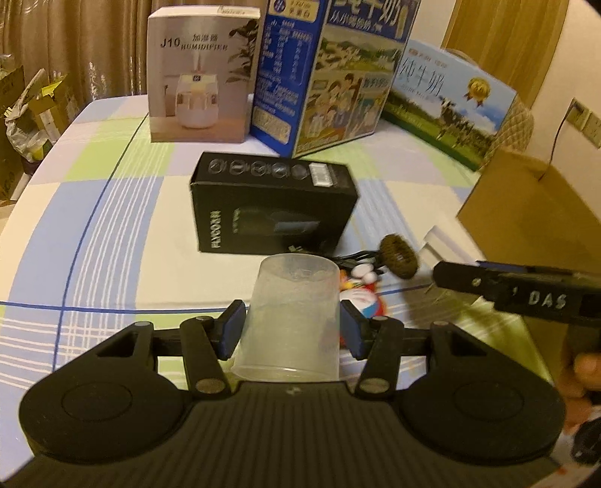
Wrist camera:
Along the camera's viewing axis, point (229, 210) is 20.7 cm out.
Along the camera's viewing axis, point (265, 216) is 21.5 cm out.
Along the camera's viewing axis, point (347, 81) is 32.4 cm out.
Along the camera's viewing axis, point (275, 313) is 13.1 cm out.
Along the camera's viewing axis, point (180, 244) is 24.2 cm out.
Along the camera's viewing axis, point (71, 342) is 15.7 cm out.
The distance between the camera and point (211, 178) comes out to 19.1 cm.
Going straight from point (347, 81) to point (265, 216) covers 23.8 cm.
